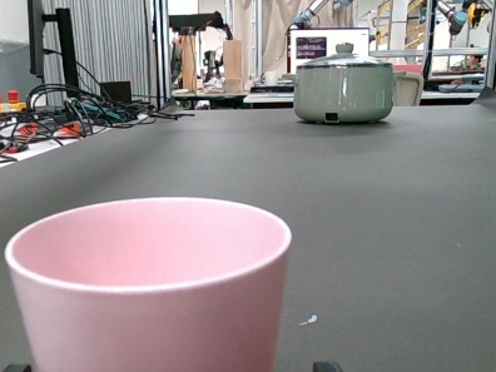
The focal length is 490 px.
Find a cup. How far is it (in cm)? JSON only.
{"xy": [148, 298], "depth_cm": 9.5}
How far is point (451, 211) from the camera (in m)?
0.432
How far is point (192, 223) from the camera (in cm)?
16.1
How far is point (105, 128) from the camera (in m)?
1.288
